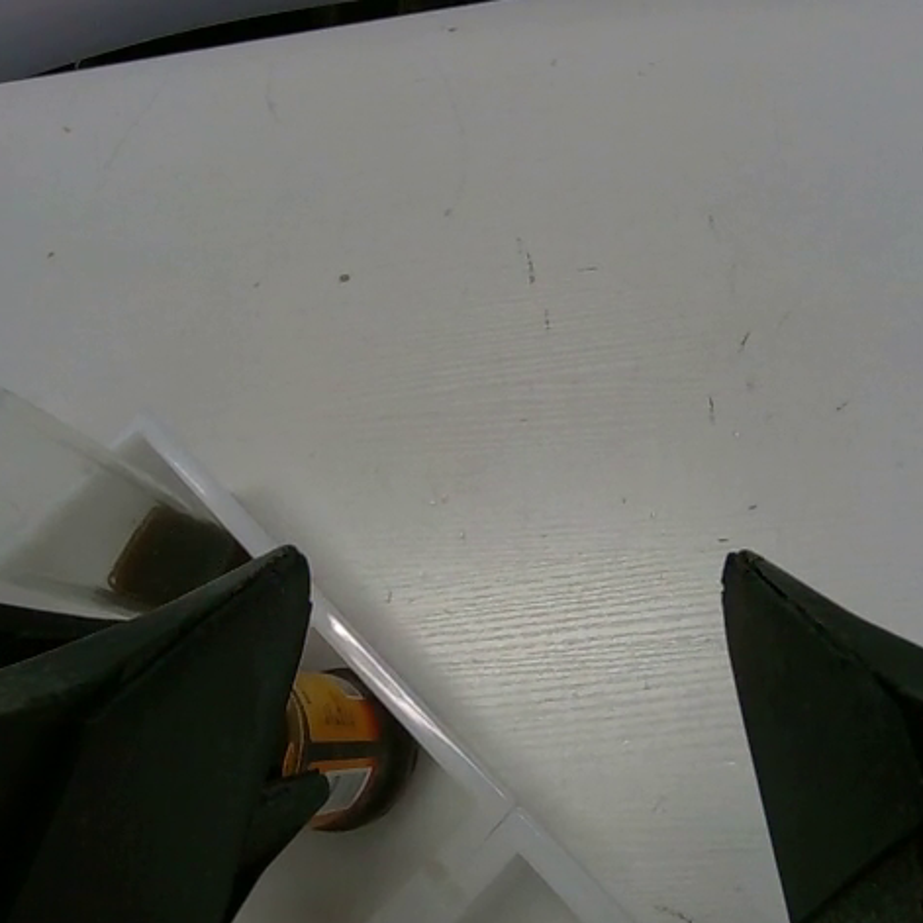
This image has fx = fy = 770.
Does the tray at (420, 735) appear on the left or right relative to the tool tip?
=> Left
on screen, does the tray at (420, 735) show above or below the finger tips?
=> Below
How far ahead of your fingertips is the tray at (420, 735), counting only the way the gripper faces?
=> ~2.2 cm
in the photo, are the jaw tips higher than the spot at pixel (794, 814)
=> Yes
